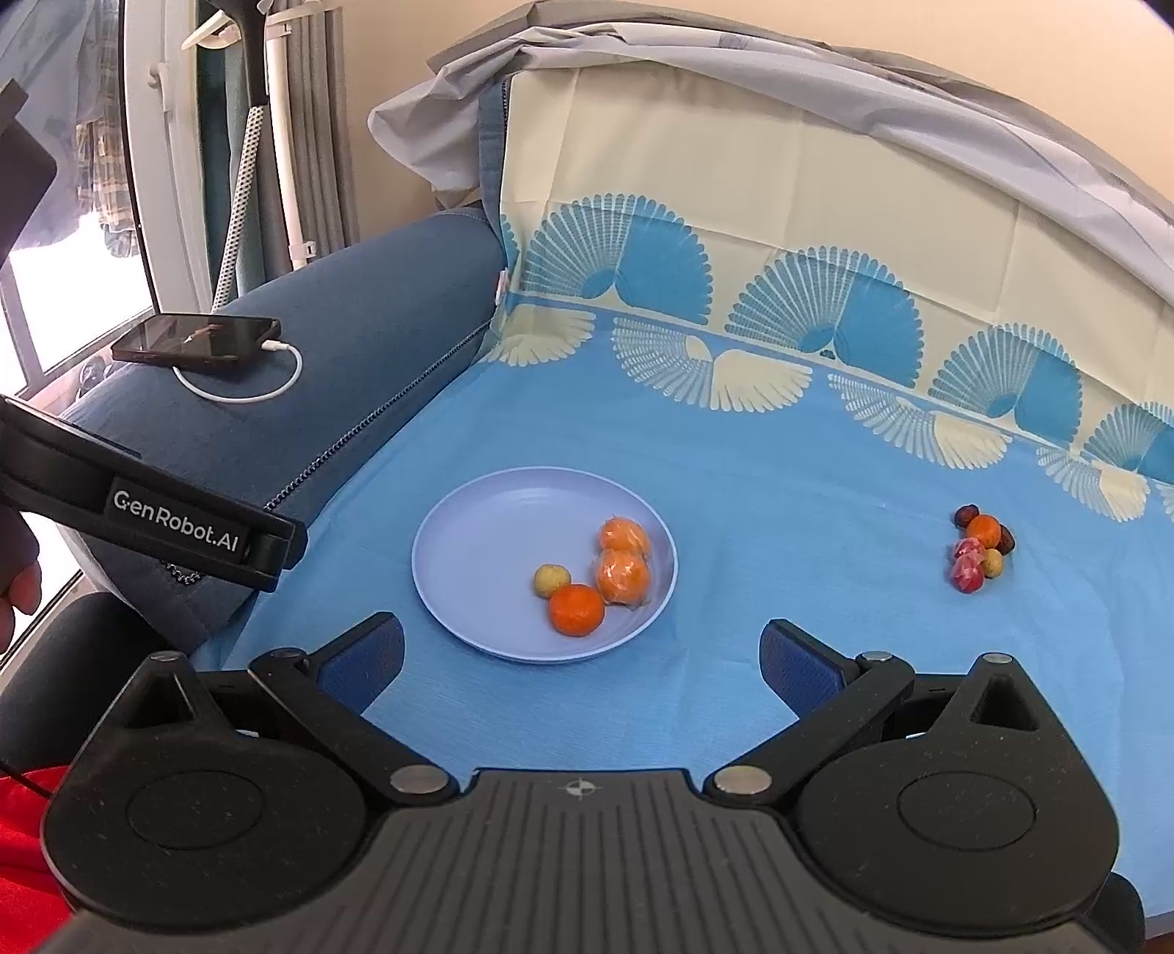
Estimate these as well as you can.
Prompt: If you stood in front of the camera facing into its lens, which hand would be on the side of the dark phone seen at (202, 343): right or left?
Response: right

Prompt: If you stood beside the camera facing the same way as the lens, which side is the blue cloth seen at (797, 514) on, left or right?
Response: right

